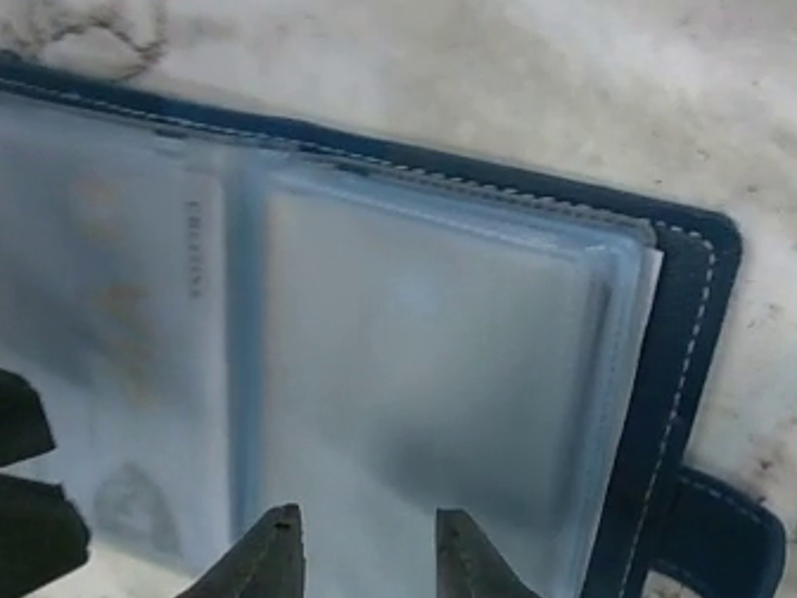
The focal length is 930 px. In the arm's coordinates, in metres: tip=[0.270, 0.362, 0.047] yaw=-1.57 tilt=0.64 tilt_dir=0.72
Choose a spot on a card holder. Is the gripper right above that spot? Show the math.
Card holder: pixel (257, 312)
Going straight down, the gripper lands at: (414, 483)
Error right in the image ≈ -0.029 m
Error up in the image ≈ 0.028 m
Image right, in the arm's axes = (cos(yaw), sin(yaw)) = (cos(-1.57), sin(-1.57)) = (0.001, -1.000)
Image up, in the arm's axes = (-sin(yaw), cos(yaw)) = (1.000, 0.001)
Move = error right × image right + error up × image up = -0.029 × (0.001, -1.000) + 0.028 × (1.000, 0.001) = (0.028, 0.029) m
Target = tip + move = (0.270, 0.362) + (0.028, 0.029) = (0.298, 0.391) m
Distance to move = √(0.028² + 0.029²) = 0.040 m
Lined up (within 0.02 m)? 0.040 ≥ 0.02, so no
